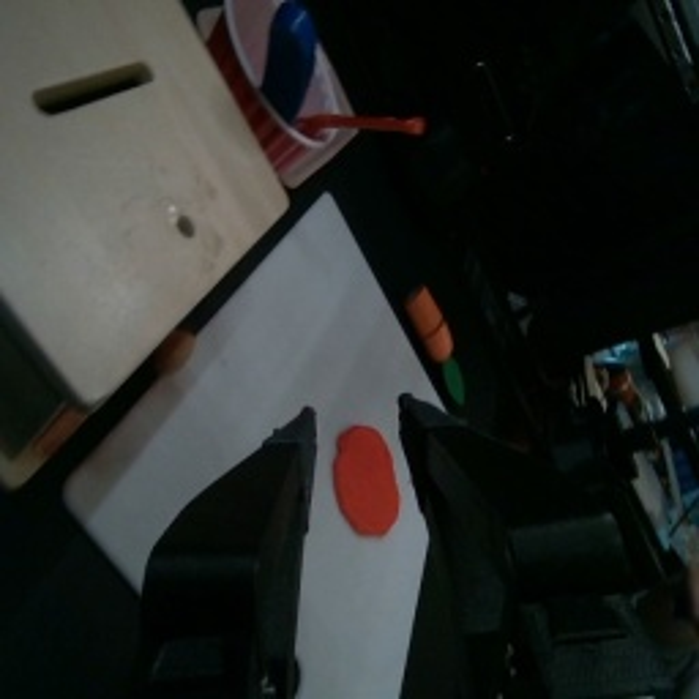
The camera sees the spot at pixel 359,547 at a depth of 36.6 cm.
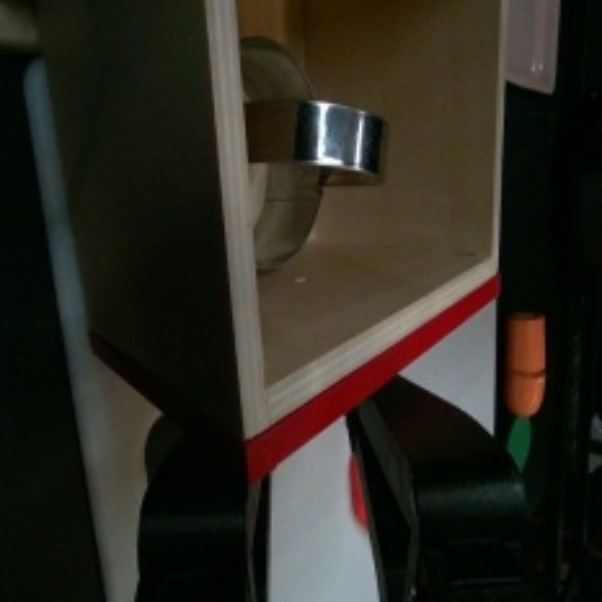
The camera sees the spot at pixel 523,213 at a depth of 41.6 cm.
